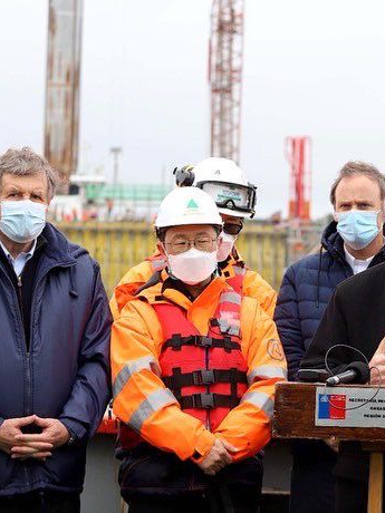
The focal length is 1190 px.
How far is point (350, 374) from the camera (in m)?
4.293
